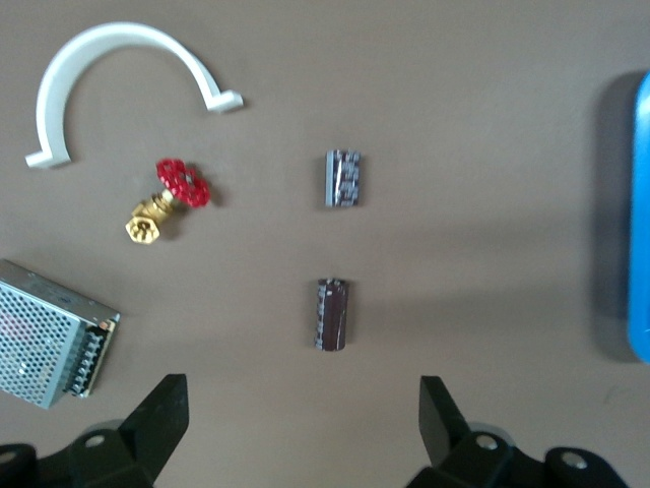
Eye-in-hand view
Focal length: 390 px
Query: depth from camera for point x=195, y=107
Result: 35.9 centimetres.
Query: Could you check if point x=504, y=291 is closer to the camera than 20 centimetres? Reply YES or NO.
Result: NO.
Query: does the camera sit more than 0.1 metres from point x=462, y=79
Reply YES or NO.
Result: YES.
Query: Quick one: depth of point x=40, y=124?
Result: 34.5 centimetres.
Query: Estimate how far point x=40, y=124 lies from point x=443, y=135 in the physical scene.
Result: 35.9 centimetres.
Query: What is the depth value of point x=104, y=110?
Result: 36.3 centimetres.
